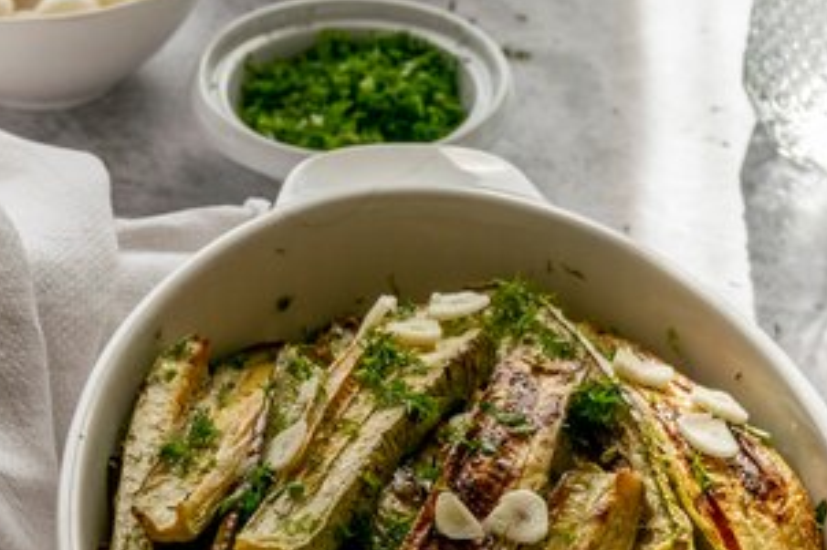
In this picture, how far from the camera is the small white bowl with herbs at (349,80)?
about 1088 mm
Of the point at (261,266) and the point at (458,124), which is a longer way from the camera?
the point at (458,124)
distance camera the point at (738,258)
about 1097 mm
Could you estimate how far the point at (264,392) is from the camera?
about 895 mm
